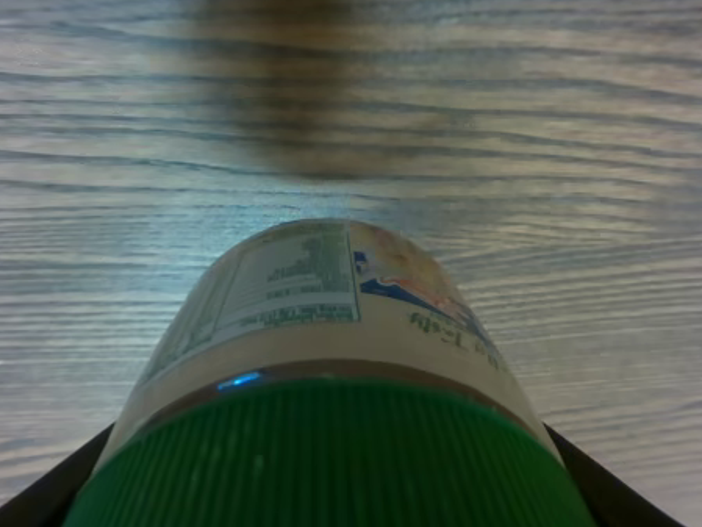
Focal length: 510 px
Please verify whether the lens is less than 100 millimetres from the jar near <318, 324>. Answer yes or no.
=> yes
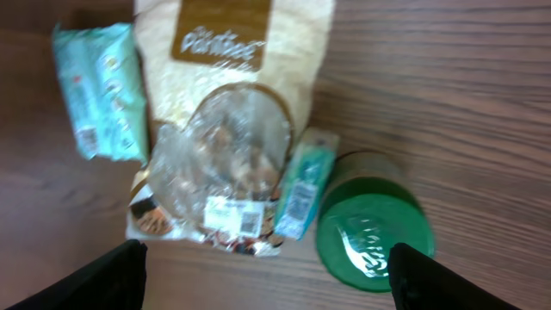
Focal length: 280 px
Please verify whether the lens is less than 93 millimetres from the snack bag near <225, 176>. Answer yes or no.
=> no
